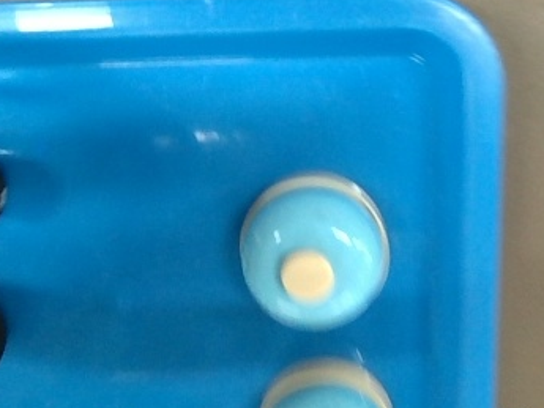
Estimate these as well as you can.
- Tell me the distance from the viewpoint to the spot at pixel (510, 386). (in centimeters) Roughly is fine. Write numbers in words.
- Twenty-eight centimetres.
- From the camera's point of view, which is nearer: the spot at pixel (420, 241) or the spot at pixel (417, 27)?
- The spot at pixel (417, 27).
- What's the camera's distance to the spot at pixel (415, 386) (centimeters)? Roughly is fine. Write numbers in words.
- Twenty-eight centimetres.
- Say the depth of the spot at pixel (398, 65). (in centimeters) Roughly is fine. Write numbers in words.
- Twenty-five centimetres.
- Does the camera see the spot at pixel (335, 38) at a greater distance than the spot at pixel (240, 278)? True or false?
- False.
